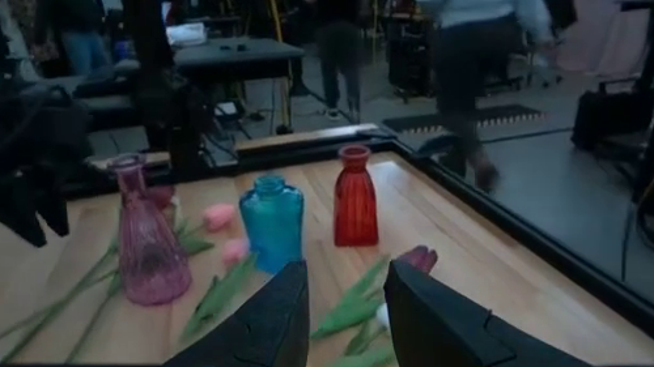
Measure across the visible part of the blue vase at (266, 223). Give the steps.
Real size ≈ 5.8 cm
Endpoints: (245, 223), (301, 223)
Size in the image = 301 - 245 = 56 px
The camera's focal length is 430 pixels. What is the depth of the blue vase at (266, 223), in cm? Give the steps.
Depth = focal length × real size / size in the image = 430 × 5.8 / 56 = 44.5 cm
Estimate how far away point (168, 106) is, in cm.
64.0
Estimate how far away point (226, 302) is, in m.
0.408
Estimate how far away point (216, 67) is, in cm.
101.3
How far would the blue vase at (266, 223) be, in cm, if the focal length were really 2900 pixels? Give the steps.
Depth = focal length × real size / size in the image = 2900 × 5.8 / 56 = 300.4 cm
